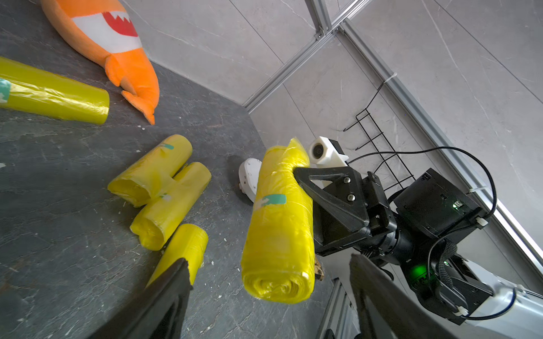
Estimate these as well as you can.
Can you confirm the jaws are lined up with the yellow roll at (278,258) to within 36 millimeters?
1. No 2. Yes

2

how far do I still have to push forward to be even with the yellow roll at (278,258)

21 millimeters.

